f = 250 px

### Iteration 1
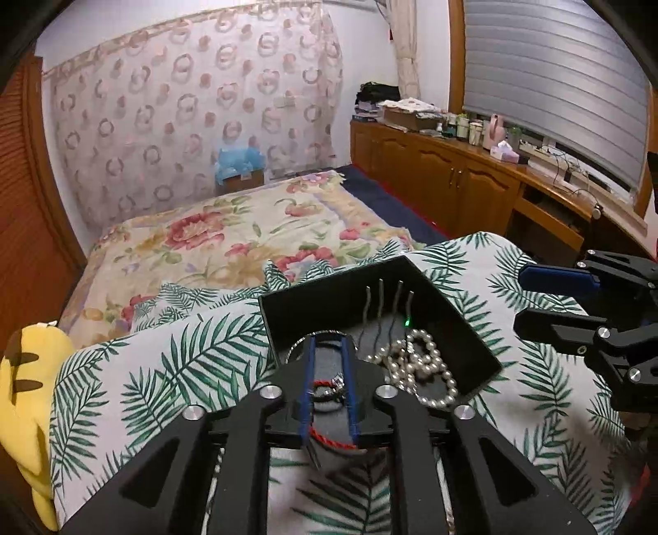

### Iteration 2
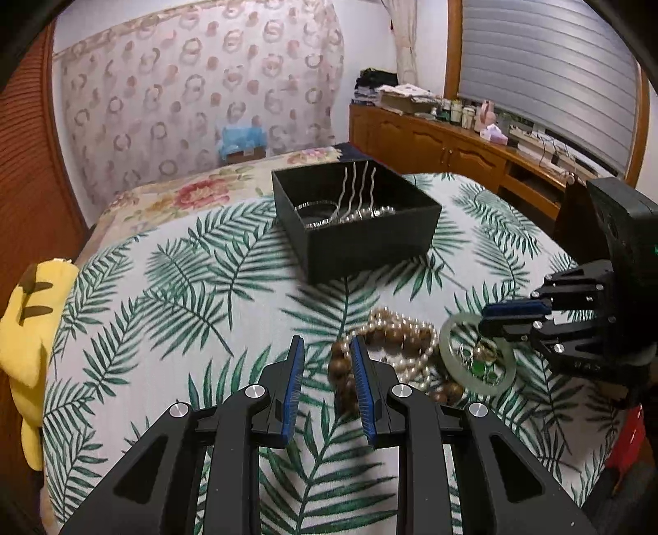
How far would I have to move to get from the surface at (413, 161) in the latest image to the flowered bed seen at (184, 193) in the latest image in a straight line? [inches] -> 55.6
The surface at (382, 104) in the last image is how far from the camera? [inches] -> 62.2
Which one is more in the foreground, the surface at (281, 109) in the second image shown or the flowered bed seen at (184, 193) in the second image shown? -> flowered bed seen at (184, 193) in the second image shown
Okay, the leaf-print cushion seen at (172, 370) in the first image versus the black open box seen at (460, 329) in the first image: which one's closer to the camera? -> black open box
